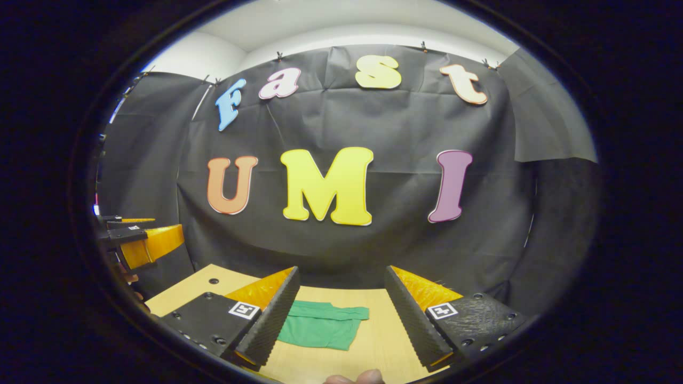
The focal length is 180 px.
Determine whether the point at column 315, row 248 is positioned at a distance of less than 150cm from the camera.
yes
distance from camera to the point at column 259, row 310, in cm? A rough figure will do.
around 6cm
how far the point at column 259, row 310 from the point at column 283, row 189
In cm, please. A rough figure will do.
around 61cm
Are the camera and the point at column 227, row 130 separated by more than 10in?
yes
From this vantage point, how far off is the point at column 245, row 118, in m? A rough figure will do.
around 0.65m
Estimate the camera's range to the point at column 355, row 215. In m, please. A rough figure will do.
around 0.61m
